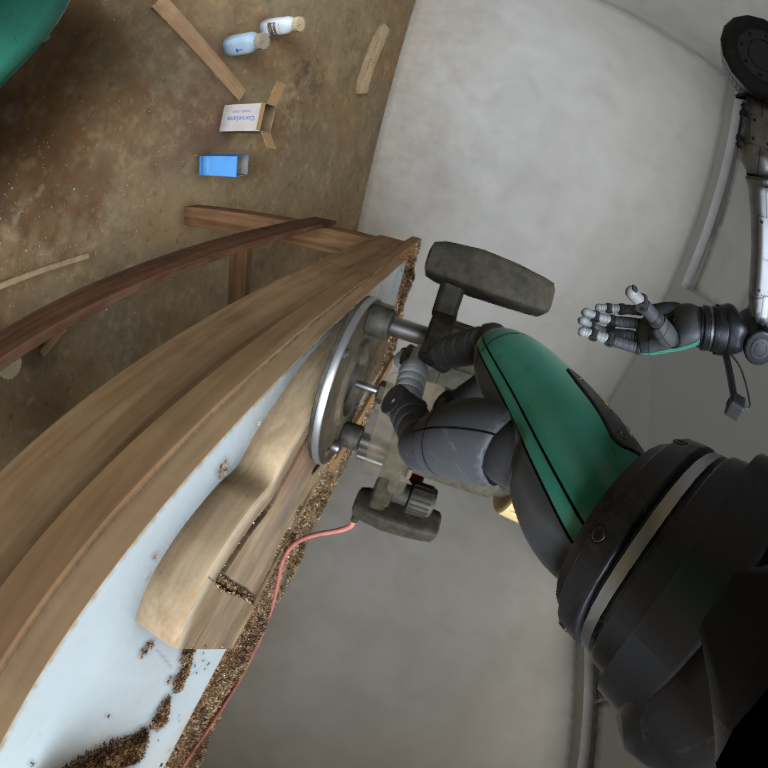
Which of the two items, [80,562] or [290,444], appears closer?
[80,562]

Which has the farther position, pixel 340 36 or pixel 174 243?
pixel 340 36

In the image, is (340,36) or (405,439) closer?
(405,439)

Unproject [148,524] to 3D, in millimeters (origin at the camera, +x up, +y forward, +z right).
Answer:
(-67, 125, -113)

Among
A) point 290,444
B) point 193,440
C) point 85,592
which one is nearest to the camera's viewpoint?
point 85,592

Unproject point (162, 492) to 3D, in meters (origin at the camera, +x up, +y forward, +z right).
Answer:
(-0.056, 0.142, -0.114)

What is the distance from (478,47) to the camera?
5.133 ft

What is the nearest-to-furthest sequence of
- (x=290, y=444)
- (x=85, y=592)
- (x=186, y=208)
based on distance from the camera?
1. (x=85, y=592)
2. (x=290, y=444)
3. (x=186, y=208)

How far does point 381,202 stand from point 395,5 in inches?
64.60

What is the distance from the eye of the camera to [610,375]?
2.641m

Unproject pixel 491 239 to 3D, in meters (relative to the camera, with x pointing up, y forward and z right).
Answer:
(1.128, 2.386, 0.839)

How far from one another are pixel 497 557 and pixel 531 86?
143.63 inches

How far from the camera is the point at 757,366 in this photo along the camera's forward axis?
1.045 metres

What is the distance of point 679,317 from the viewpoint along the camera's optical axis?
1.010ft

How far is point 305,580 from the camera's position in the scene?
6.276ft

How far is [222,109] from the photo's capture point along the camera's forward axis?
0.771 metres

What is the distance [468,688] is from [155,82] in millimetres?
3072

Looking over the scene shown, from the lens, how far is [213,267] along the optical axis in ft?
3.743

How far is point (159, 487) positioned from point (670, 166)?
329.4 cm

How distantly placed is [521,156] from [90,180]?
101.72 inches

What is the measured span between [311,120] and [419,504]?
1750 mm

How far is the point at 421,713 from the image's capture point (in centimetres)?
129.3

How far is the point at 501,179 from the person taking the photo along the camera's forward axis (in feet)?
6.952
